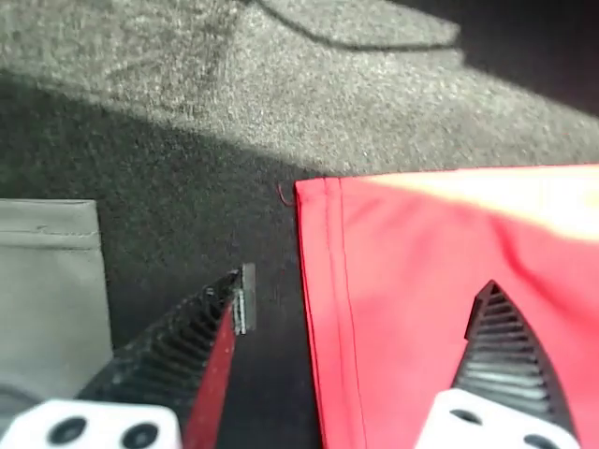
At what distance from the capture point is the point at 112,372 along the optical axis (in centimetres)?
8.6

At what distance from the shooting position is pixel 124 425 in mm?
71

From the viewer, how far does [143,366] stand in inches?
3.51

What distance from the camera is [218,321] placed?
0.356 ft

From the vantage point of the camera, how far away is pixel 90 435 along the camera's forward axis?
0.07 meters

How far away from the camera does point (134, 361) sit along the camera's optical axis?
0.296 ft

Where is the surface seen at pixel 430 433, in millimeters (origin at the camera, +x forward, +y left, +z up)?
(71, -23, -36)

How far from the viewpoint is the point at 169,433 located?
7.0 cm

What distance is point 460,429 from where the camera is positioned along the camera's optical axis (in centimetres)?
7.2

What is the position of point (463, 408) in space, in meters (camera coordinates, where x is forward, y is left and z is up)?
(0.076, -0.031, -0.034)

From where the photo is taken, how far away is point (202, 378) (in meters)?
0.09

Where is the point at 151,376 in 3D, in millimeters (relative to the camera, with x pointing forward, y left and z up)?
(87, 28, -32)
